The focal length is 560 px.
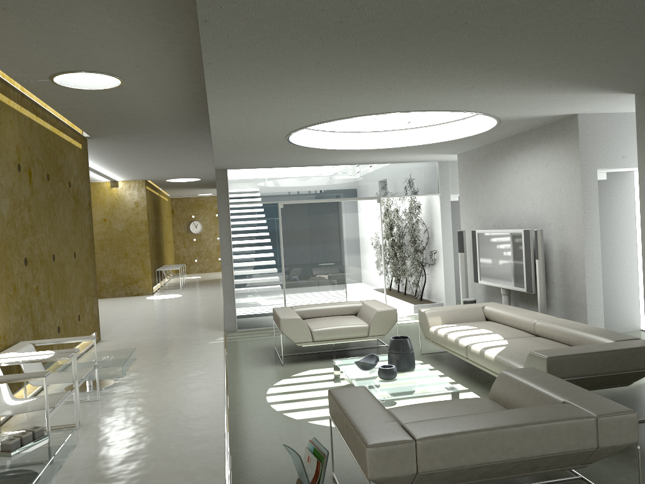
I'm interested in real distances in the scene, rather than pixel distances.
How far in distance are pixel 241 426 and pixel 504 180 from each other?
4.95m

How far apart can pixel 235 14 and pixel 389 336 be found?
19.9 ft

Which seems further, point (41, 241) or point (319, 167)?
point (319, 167)

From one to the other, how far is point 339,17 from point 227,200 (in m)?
6.66

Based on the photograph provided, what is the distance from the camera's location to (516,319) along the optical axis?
19.6 feet

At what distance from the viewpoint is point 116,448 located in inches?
172

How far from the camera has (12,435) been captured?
3914mm

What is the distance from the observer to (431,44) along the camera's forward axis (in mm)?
3393

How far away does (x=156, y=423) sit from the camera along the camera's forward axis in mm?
4909

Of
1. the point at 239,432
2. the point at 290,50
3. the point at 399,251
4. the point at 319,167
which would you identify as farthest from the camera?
the point at 399,251

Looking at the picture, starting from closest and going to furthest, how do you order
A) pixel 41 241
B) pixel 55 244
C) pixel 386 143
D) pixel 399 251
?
pixel 41 241 < pixel 55 244 < pixel 386 143 < pixel 399 251

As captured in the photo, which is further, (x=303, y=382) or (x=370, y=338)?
(x=370, y=338)

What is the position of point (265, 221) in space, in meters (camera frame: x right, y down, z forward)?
(-0.96, -0.34, 9.41)

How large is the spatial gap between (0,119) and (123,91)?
1329mm

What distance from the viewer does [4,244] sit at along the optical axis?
541cm

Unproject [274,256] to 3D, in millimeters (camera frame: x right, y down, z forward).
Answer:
(-805, 240, 9455)

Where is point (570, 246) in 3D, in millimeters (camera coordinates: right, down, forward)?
(2795, 46, 6299)

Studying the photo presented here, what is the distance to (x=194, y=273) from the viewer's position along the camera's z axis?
23966mm

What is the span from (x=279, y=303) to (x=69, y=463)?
5.50m

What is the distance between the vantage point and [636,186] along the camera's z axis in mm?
6353

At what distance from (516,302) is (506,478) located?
4853 millimetres

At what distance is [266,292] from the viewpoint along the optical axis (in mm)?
9437

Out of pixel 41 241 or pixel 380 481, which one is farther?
pixel 41 241
